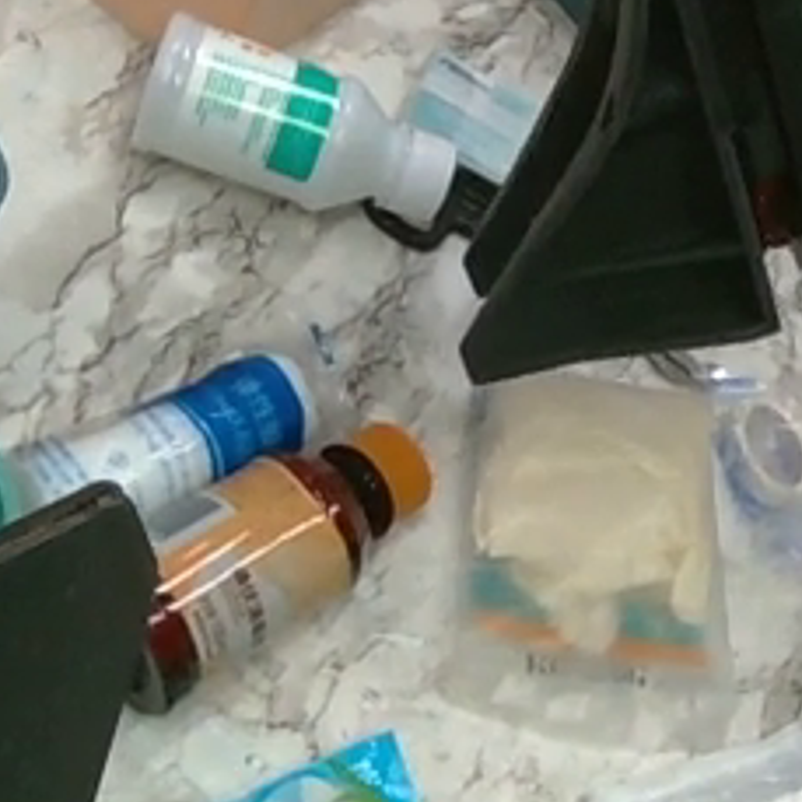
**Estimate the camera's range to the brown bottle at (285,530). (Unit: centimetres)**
Approx. 34.9 centimetres.

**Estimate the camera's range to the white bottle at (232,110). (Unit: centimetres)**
Approx. 41.9 centimetres.

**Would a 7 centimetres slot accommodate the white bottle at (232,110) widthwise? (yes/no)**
Yes.

